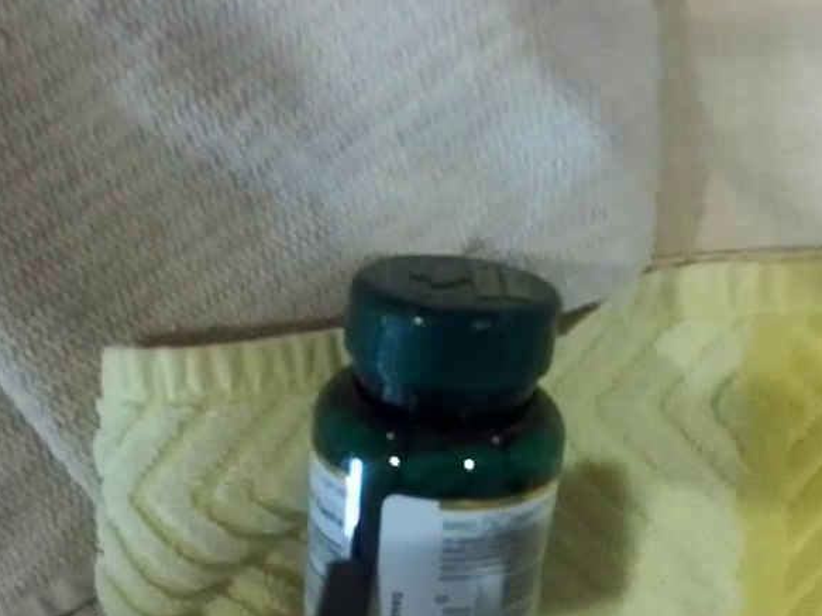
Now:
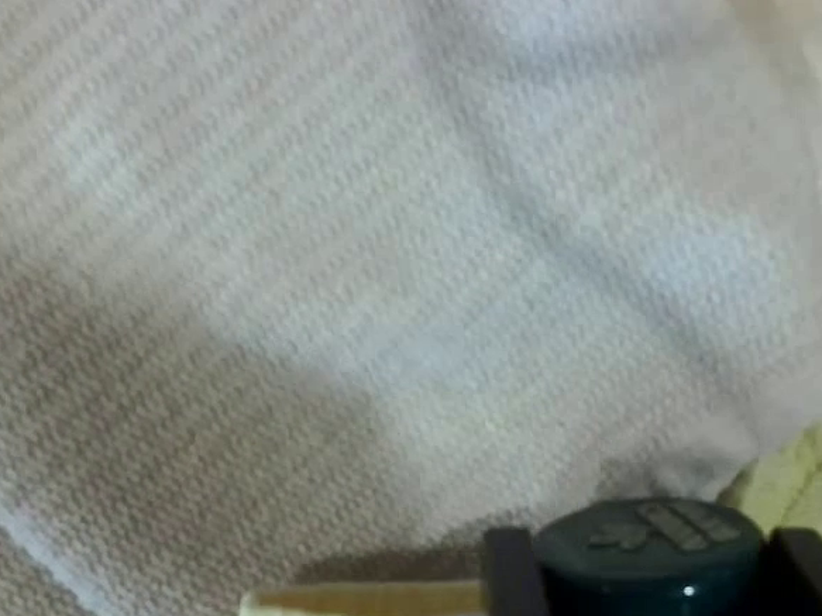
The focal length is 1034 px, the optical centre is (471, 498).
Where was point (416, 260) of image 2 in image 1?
[312, 74]
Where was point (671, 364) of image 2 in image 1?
[527, 214]
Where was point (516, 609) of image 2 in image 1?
on the gripper
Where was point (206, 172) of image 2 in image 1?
out of view
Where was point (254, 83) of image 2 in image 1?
out of view
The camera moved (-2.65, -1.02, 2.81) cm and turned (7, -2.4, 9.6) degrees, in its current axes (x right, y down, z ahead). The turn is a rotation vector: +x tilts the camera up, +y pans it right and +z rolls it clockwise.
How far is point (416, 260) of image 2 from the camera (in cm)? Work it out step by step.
Match in image 1: (312, 74)
Lens distortion: small
Corrected for the turn = (312, 74) rotated by (-7, 2.4, -9.6) degrees = (306, 244)
Disparity in x = 306 - 416 = -110 px
Pixels from centre = 306 - 471 = -165 px
Depth = (focal length * move right - pixels from centre * move ahead) / disparity = (1034 * (-2.65) - (-165) * 2.81) / (-110) = (-2740.1 - (-463.65)) / (-110) = -2276.45 / (-110) = 20.7 cm
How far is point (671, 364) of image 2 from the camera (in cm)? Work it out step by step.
Match in image 1: (527, 214)
Lens distortion: small
Corrected for the turn = (527, 214) rotated by (-7, 2.4, -9.6) degrees = (532, 336)
Disparity in x = 532 - 671 = -139 px
Pixels from centre = 532 - 471 = 61 px
Depth = (focal length * move right - pixels from centre * move ahead) / disparity = (1034 * (-2.65) - 61 * 2.81) / (-139) = (-2740.1 - 171.41) / (-139) = -2911.51 / (-139) = 20.9 cm
